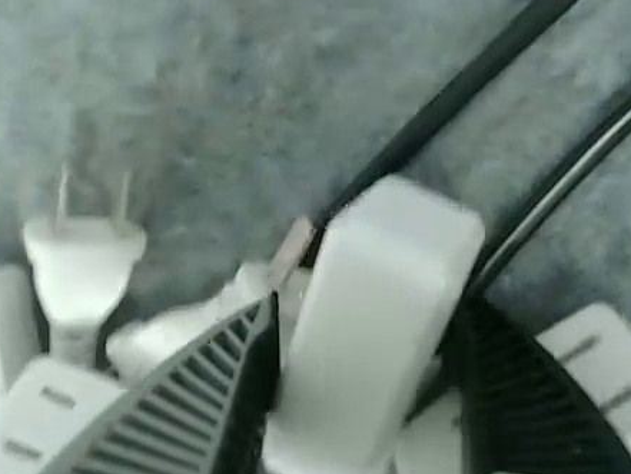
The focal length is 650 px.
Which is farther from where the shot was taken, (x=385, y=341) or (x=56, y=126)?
(x=56, y=126)

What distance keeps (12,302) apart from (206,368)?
6.6 centimetres

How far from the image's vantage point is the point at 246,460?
0.325 ft

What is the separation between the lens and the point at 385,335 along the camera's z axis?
10.5 centimetres

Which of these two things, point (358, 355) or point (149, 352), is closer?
point (358, 355)

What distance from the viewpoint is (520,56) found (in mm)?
115

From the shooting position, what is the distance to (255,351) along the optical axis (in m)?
0.11

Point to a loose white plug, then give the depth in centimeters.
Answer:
[83, 265], 14.2 centimeters

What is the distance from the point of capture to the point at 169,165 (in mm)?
136

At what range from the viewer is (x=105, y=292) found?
0.14 meters

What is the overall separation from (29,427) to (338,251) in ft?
0.26

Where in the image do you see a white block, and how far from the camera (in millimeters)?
(384, 257), 104 millimeters

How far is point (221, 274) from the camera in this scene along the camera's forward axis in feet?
0.46

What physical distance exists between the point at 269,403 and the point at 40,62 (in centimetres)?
8.4

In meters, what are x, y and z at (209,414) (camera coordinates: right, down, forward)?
(-0.015, 0.025, 0.095)

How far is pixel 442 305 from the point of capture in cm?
10.3

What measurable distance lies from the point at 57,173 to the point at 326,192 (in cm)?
5.9

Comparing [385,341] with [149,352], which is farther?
[149,352]

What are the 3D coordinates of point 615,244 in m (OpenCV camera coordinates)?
(0.056, 0.001, 0.120)
